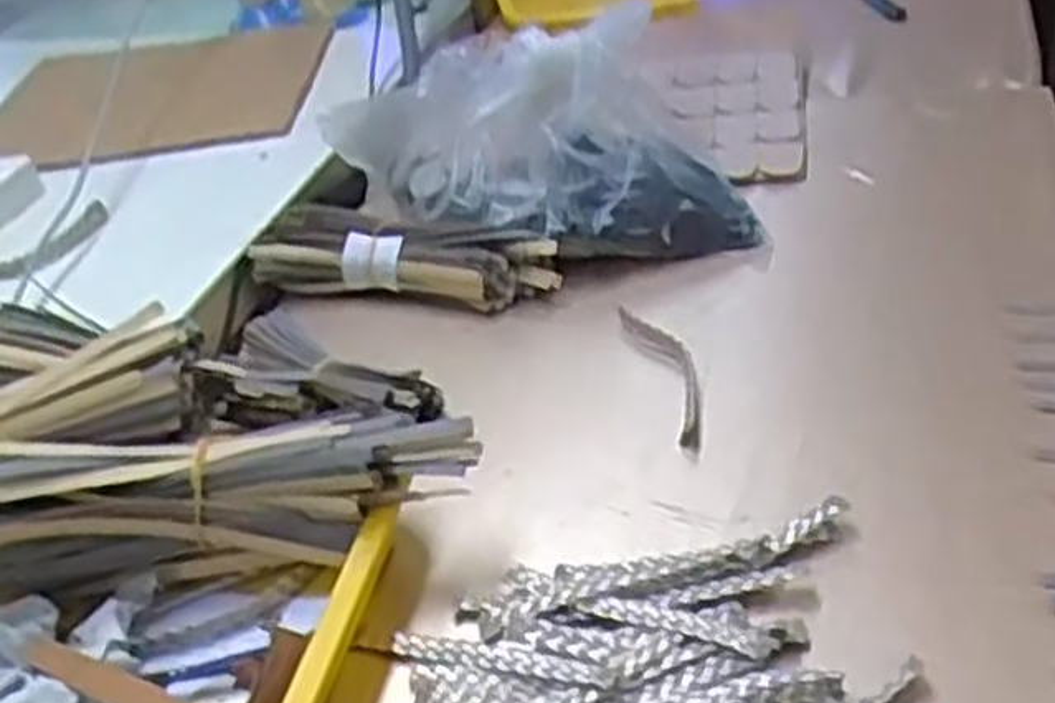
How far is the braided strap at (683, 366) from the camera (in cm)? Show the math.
Edges: (625, 307), (696, 455)
Actual size ≈ 9.4 cm
Apparent size = √((696 - 625)² + (455 - 307)²) = 164 px
Focal length ≈ 1230 px
Distance = focal length · actual size / apparent size = 1230 · 9.4 / 164 = 70.5 cm
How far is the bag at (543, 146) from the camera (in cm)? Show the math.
Edges: (320, 124), (767, 239)
Actual size ≈ 31.7 cm
Apparent size = √((767 - 320)² + (239 - 124)²) = 462 px
Distance = focal length · actual size / apparent size = 1230 · 31.7 / 462 = 84.4 cm
